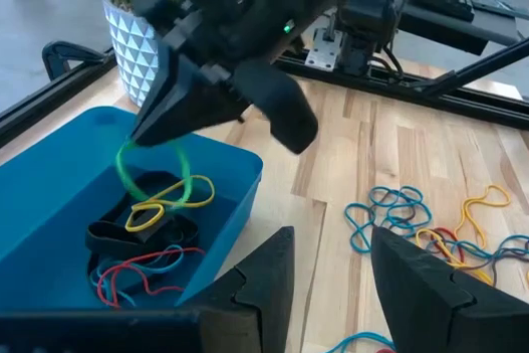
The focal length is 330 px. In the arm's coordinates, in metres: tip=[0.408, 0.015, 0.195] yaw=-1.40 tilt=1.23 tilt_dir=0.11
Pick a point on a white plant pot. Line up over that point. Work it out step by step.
White plant pot: pixel (131, 30)
Spot straight below the gripper: below the picture
Gap right in the picture ≈ -0.197 m
Gap up in the picture ≈ 0.309 m
Picture right, in the arm's axes = (cos(yaw), sin(yaw)) = (cos(-1.40), sin(-1.40)) = (0.170, -0.985)
Picture up, in the arm's axes = (-sin(yaw), cos(yaw)) = (0.985, 0.170)
Move = gap right × picture right + gap up × picture up = -0.197 × (0.170, -0.985) + 0.309 × (0.985, 0.170) = (0.271, 0.247) m
Goal = tip + move = (0.408, 0.015) + (0.271, 0.247) = (0.679, 0.262) m
Distance to move = √(0.271² + 0.247²) = 0.367 m
Lined up before the move (within 0.02 m)? 0.367 ≥ 0.02, so no
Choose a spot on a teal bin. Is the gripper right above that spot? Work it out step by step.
Teal bin: pixel (53, 190)
Spot straight below the gripper: below the picture
Gap right in the picture ≈ -0.219 m
Gap up in the picture ≈ 0.152 m
Picture right, in the arm's axes = (cos(yaw), sin(yaw)) = (cos(-1.40), sin(-1.40)) = (0.170, -0.985)
Picture up, in the arm's axes = (-sin(yaw), cos(yaw)) = (0.985, 0.170)
Move = gap right × picture right + gap up × picture up = -0.219 × (0.170, -0.985) + 0.152 × (0.985, 0.170) = (0.112, 0.242) m
Goal = tip + move = (0.408, 0.015) + (0.112, 0.242) = (0.520, 0.257) m
Distance to move = √(0.112² + 0.242²) = 0.267 m
Lined up (within 0.02 m)? 0.267 ≥ 0.02, so no
